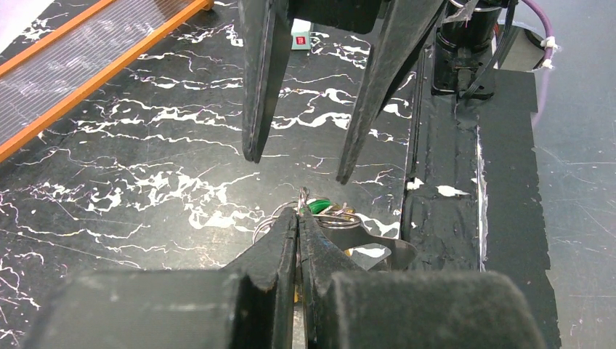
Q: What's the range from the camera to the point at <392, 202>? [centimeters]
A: 31.7 centimeters
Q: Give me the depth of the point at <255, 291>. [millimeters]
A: 40 millimeters
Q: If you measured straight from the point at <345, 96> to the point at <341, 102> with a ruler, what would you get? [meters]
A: 0.010 meters
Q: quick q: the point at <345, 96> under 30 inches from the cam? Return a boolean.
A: true
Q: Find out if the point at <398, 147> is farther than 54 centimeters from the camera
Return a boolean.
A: false
